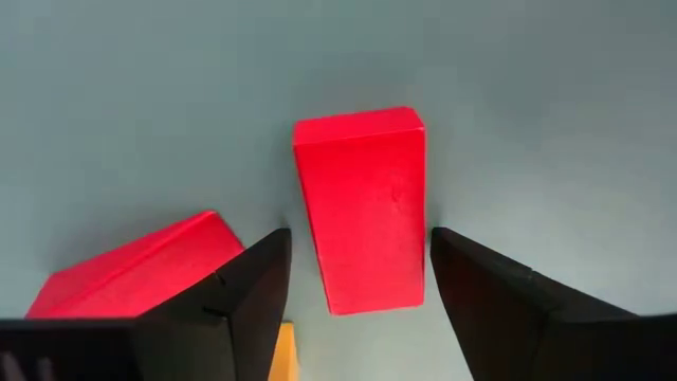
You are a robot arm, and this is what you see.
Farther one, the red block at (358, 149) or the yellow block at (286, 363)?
the yellow block
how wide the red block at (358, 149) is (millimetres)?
roughly 31 millimeters
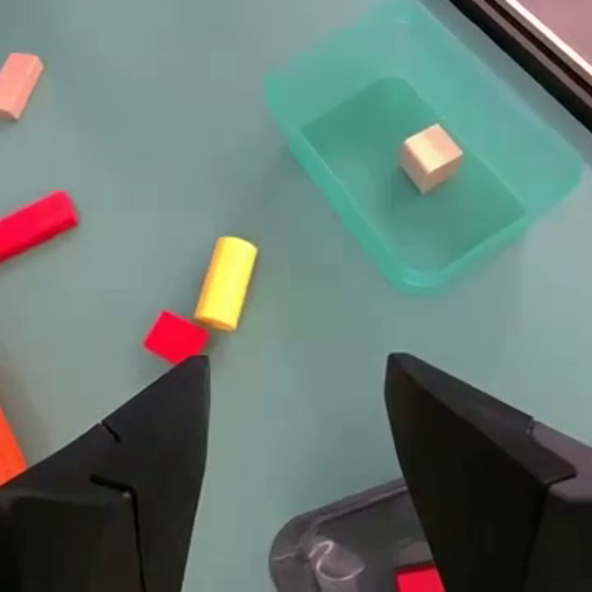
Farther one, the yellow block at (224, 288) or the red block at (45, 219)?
the red block
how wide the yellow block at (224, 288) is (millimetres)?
roughly 29 millimeters
